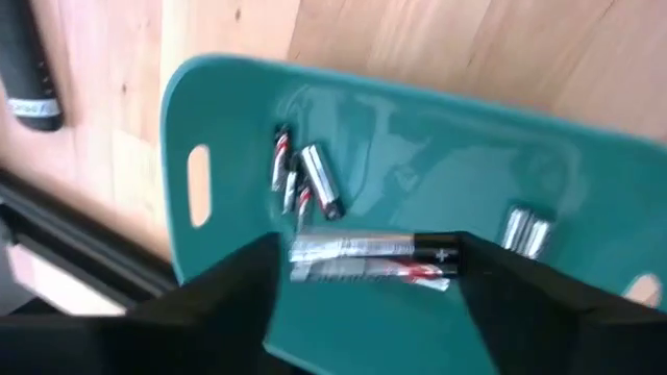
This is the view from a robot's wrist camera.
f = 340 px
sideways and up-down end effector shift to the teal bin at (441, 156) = 5 centimetres right; 1 centimetre up
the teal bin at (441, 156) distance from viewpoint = 19 centimetres
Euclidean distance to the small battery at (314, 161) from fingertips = 11 centimetres
